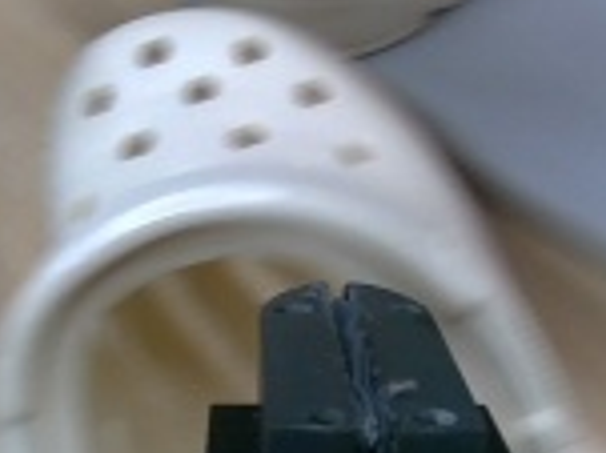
3D distance between the spot at pixel (86,2) and the spot at pixel (375,406):
308 mm.
sensor-to-spot at pixel (375,406) distance:
81 mm.
sensor-to-spot at pixel (519,290) distance:
233 mm.
